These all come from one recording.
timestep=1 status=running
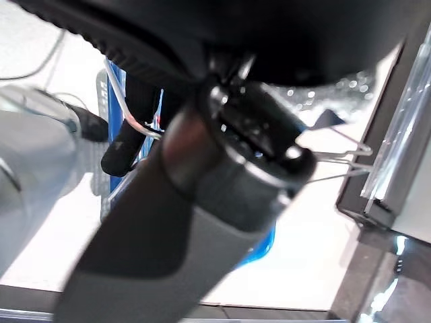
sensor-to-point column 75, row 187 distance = 18 inches
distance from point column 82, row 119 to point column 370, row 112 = 45 inches
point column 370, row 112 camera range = 37 inches
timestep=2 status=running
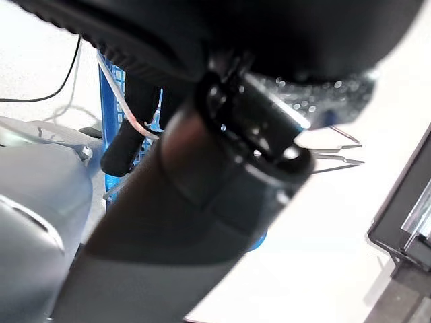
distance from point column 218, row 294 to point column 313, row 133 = 23 inches
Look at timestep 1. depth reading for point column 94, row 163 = 18 inches
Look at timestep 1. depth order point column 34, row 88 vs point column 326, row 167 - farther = point column 326, row 167
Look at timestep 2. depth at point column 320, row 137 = 25 inches
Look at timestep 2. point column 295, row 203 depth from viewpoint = 26 inches
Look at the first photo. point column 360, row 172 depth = 35 inches
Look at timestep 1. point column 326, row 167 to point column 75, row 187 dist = 36 inches
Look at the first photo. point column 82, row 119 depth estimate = 17 inches
